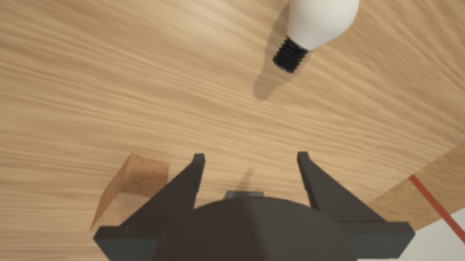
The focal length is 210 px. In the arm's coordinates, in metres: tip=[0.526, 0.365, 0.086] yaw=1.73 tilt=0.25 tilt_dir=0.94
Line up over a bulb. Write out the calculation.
Bulb: at (317, 15)
Going straight down, the gripper lands at: (239, 111)
Error right in the picture ~ 0.036 m
Error up in the picture ~ 0.080 m
Picture right, in the arm's axes = (cos(yaw), sin(yaw)) = (cos(1.73), sin(1.73)) = (-0.159, 0.987)
Picture up, in the arm's axes = (-sin(yaw), cos(yaw)) = (-0.987, -0.159)
Move = error right * picture right + error up * picture up = 0.036 * (-0.159, 0.987) + 0.080 * (-0.987, -0.159) = (-0.085, 0.023) m
Goal = tip + move = (0.526, 0.365) + (-0.085, 0.023) = (0.441, 0.388) m
Distance to move = sqrt((-0.085)**2 + 0.023**2) = 0.088 m
Lined up before the move (within 0.02 m)? 0.088 >= 0.02, so no
